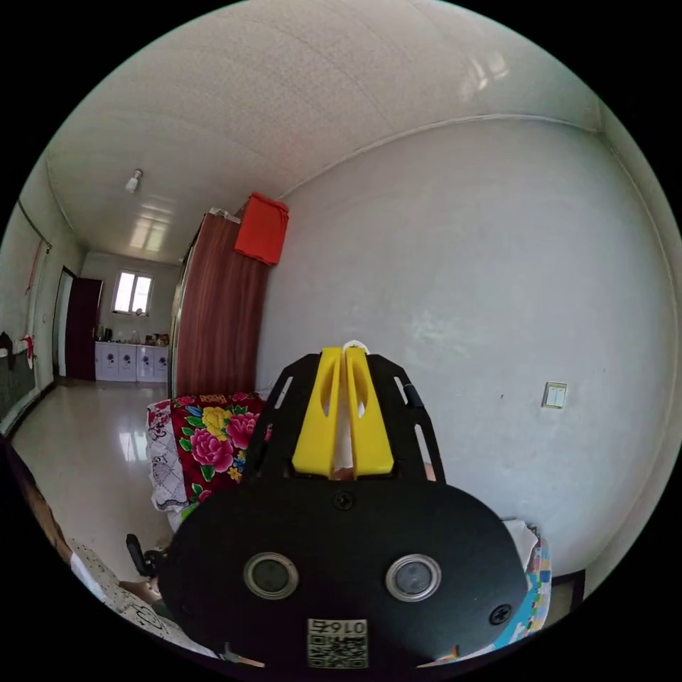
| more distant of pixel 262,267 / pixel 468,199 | Pixel 262,267 |
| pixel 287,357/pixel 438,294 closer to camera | Pixel 438,294 |
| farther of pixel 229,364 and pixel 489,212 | Pixel 229,364 |
